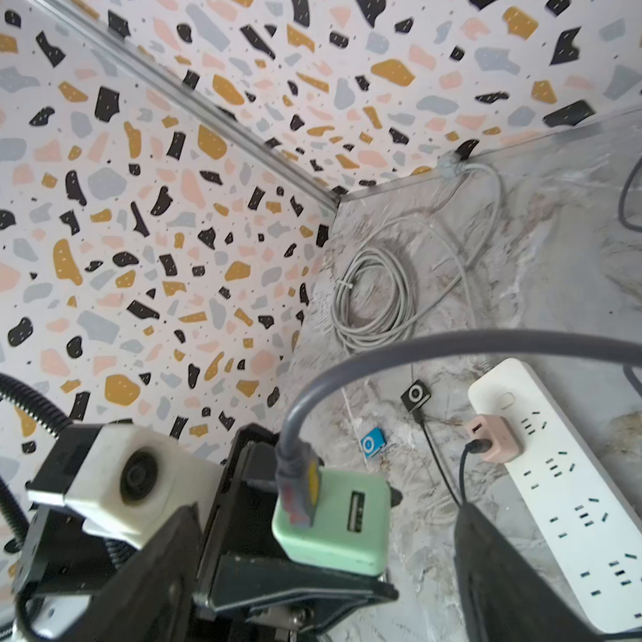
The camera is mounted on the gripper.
Before approaching the white power strip located at x=627, y=585, the arm must first move 24.1 centimetres right and 21.9 centimetres down.
To be aimed dead at the green charger located at x=345, y=542, I should move in my camera view down.
The left/right displacement of the green charger located at x=345, y=542 relative to the tool tip is 0.6 centimetres right.
Along where the gripper points, the separation between its tips and the white power strip located at x=627, y=585 is 10.8 centimetres.
